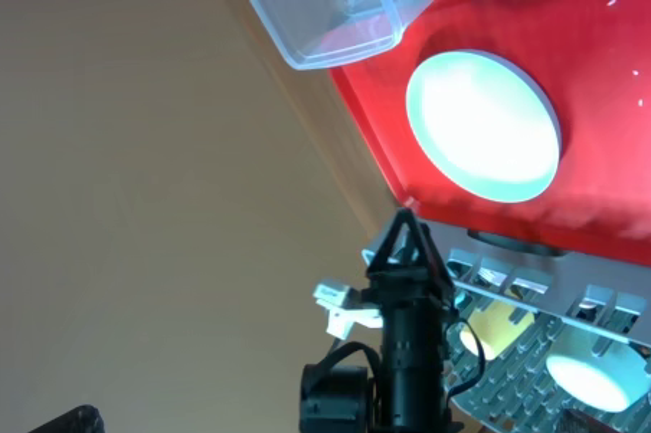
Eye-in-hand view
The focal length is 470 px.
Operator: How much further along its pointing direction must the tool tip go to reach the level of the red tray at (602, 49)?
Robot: approximately 32.5 cm
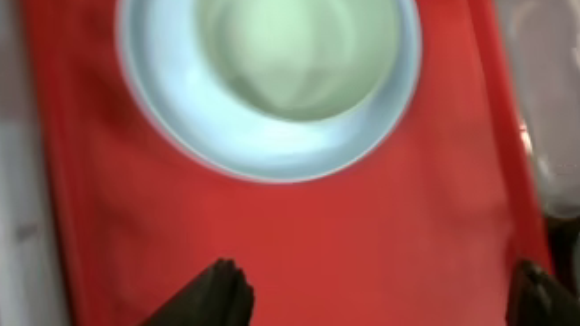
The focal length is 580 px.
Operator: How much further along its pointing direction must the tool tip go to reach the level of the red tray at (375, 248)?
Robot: approximately 21.6 cm
